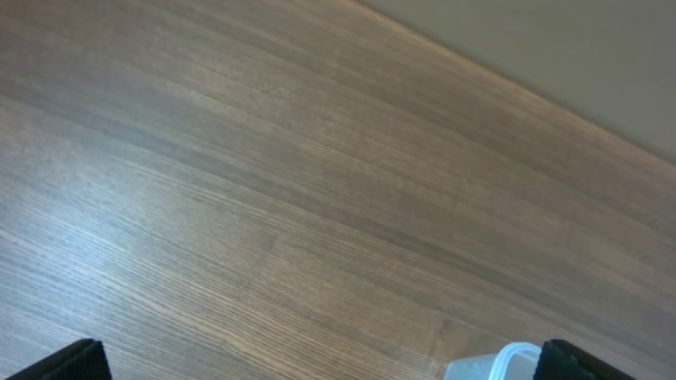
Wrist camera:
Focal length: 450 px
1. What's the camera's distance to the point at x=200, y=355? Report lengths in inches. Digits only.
13.3
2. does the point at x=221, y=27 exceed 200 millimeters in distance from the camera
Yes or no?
Yes.
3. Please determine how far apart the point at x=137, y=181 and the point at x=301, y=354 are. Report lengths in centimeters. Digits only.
19.7
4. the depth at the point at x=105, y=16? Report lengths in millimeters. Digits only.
424
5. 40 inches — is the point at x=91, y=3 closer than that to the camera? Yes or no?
Yes.
